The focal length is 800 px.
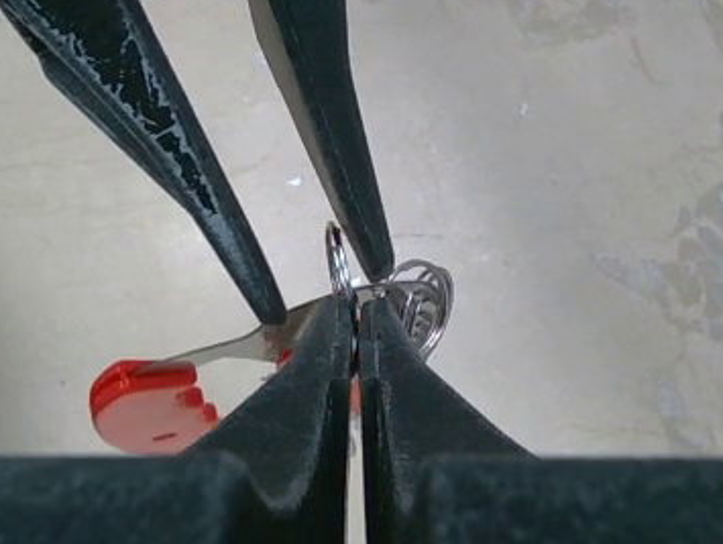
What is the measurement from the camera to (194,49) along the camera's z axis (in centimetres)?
50.5

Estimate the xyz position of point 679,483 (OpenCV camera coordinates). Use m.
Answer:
(0.013, 0.009, 0.034)

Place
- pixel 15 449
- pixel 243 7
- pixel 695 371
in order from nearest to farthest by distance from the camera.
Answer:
pixel 15 449 → pixel 695 371 → pixel 243 7

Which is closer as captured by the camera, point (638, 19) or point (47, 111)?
point (47, 111)

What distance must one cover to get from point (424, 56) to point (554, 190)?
121 mm

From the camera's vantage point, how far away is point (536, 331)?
0.453m

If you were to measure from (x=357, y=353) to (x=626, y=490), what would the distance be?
82mm

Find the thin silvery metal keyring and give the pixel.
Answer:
[414,298]

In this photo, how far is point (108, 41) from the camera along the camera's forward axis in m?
0.118

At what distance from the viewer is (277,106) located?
494 mm

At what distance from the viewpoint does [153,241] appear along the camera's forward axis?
460 millimetres

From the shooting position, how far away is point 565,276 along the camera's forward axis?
46.5 cm

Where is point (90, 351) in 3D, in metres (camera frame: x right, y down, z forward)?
(-0.147, 0.043, 0.437)

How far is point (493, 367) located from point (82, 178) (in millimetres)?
263

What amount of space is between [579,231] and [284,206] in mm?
176

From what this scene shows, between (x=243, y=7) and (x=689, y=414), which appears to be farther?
(x=243, y=7)

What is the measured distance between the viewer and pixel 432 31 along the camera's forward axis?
517 mm

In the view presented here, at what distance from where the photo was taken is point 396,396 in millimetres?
96
